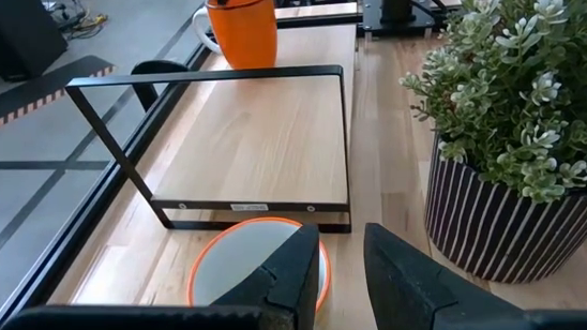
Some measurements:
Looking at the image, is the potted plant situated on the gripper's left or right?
right
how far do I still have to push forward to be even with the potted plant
around 0.086 m
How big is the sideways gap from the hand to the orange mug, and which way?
0.102 m to the left
